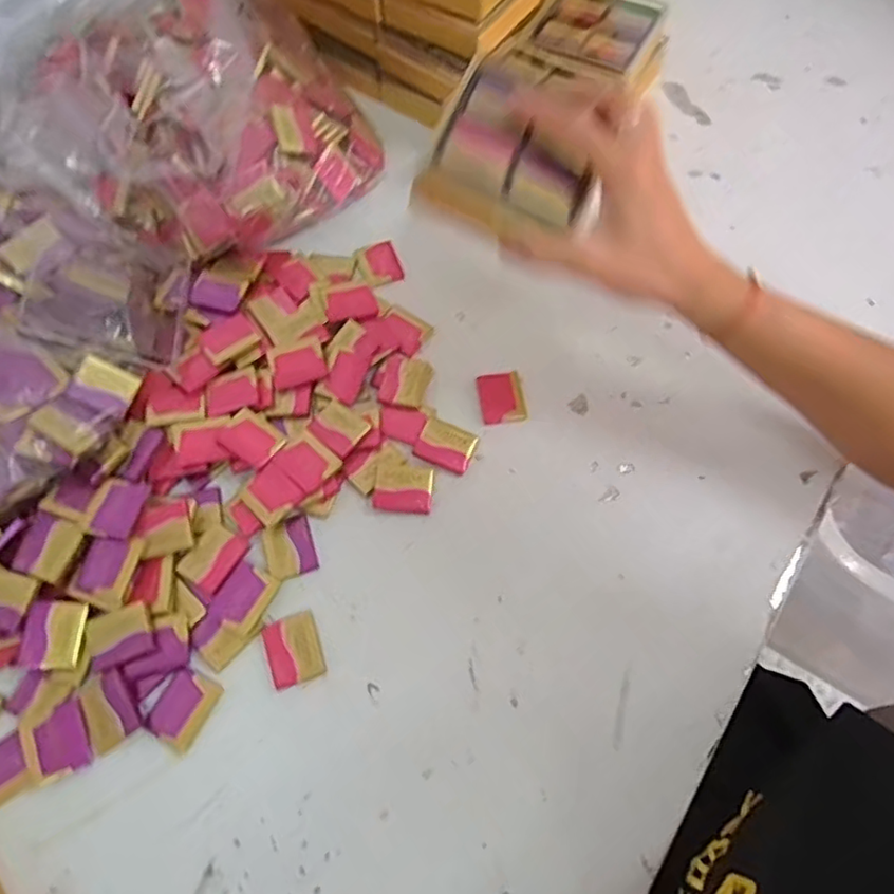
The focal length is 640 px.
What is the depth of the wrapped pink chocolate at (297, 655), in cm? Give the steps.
Edge pixels: (285, 617), (303, 683)
Actual size ≈ 4.2 cm
Size in the image = √((303 - 285)² + (683 - 617)²) = 68 px
Depth = focal length × actual size / size in the image = 640 × 4.2 / 68 = 39.5 cm
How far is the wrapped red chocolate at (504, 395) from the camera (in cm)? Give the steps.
Edge pixels: (497, 373), (505, 423)
Actual size ≈ 3.6 cm
Size in the image = √((505 - 497)² + (423 - 373)²) = 51 px
Depth = focal length × actual size / size in the image = 640 × 3.6 / 51 = 45.2 cm
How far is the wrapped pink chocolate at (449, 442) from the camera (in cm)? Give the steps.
Edge pixels: (419, 434), (471, 459)
Actual size ≈ 4.0 cm
Size in the image = √((471 - 419)² + (459 - 434)²) = 58 px
Depth = focal length × actual size / size in the image = 640 × 4.0 / 58 = 44.1 cm
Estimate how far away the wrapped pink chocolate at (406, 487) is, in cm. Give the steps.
Edge pixels: (371, 492), (433, 492)
Actual size ≈ 4.1 cm
Size in the image = 433 - 371 = 62 px
Depth = focal length × actual size / size in the image = 640 × 4.1 / 62 = 42.3 cm
